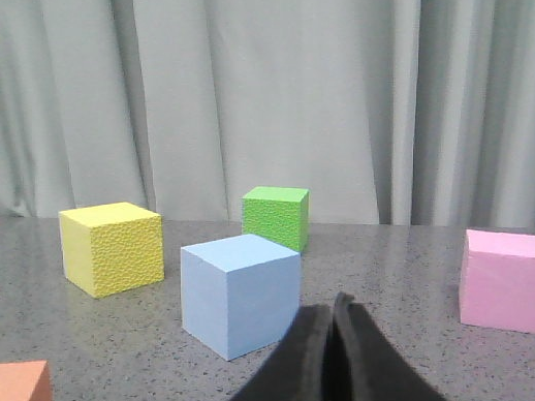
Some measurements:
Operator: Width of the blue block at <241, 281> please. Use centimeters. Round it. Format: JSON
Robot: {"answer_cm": 8}
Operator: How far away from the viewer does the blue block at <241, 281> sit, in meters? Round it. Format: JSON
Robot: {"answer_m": 0.32}
